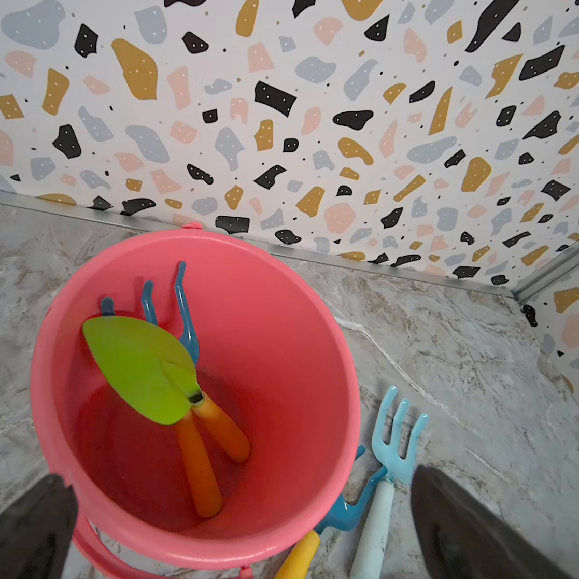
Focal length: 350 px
> Toward which side of the frame must the bucket at 295,312 be moved to get to the green spade? Say left or right.
Left
> Moving the gripper 30 centimeters ahead, are its fingertips carried past the bucket at 295,312? (Y/N)
Y
